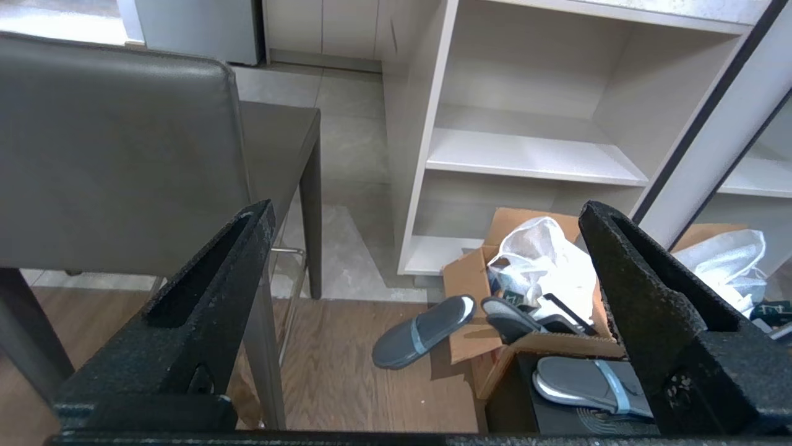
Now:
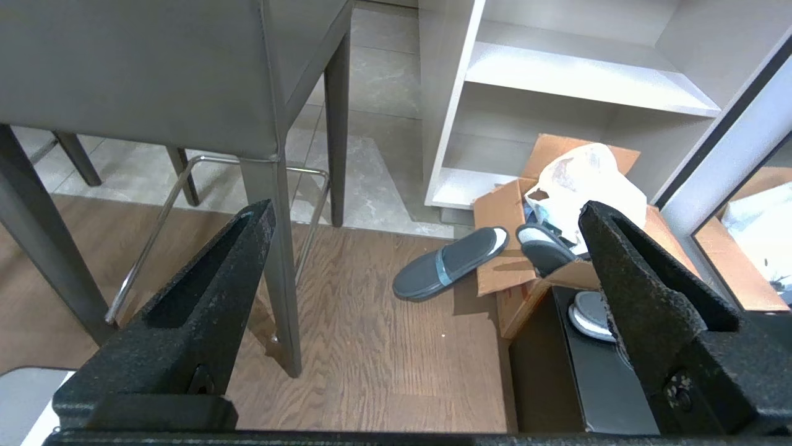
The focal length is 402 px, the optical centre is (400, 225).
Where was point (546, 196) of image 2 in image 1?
[507, 262]
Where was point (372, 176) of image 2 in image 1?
[347, 244]
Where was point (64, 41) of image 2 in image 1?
[80, 208]
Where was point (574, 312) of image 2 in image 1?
[537, 379]
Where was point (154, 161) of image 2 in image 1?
hidden
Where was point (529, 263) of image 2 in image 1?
[495, 331]
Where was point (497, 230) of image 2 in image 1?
[465, 299]
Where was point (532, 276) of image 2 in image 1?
[499, 344]
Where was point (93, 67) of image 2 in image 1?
[103, 225]
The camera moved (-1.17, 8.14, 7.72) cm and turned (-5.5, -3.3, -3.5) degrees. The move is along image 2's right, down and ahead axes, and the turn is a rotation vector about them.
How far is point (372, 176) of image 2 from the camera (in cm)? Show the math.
Same point in image 1: (347, 244)
Lens distortion: small
Corrected for the turn = (347, 244) rotated by (5.5, 3.3, 3.5) degrees = (371, 203)
Parallax in y = 203 − 176 = 27 px
Pixels from centre = 203 − 225 = -22 px
Depth = (focal length × move down − pixels from centre × move ahead) ÷ parallax = (402 × 8.14 − (-22) × 7.72) ÷ 27 = (3272.28 − (-169.84)) ÷ 27 = 3442.12 ÷ 27 = 127.5 cm
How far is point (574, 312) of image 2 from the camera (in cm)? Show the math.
Same point in image 1: (537, 379)
Lens distortion: small
Corrected for the turn = (537, 379) rotated by (5.5, 3.3, 3.5) degrees = (550, 347)
Parallax in y = 347 − 312 = 35 px
Pixels from centre = 347 − 225 = 122 px
Depth = (focal length × move down − pixels from centre × move ahead) ÷ parallax = (402 × 8.14 − 122 × 7.72) ÷ 35 = (3272.28 − 941.84) ÷ 35 = 2330.44 ÷ 35 = 66.6 cm
